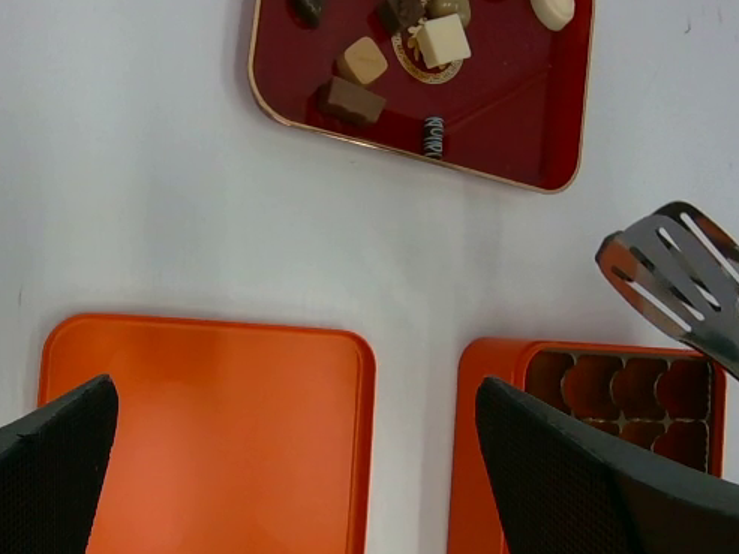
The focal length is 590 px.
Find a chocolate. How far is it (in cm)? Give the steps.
Location: (342, 99)
Edge pixels: (321, 90), (378, 117)
Size in pixels = sqrt((378 - 321)^2 + (117 - 90)^2) = 63 px
Actual size: about 3.6 cm
Distance from the camera = focal length * actual size / size in pixels = 590 * 3.6 / 63 = 33.7 cm
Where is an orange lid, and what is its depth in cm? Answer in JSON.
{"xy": [225, 550], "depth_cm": 33.0}
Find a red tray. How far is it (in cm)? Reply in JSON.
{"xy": [511, 104], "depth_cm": 40.3}
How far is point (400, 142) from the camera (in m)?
0.37
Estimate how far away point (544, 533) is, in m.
0.11
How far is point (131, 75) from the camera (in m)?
0.31
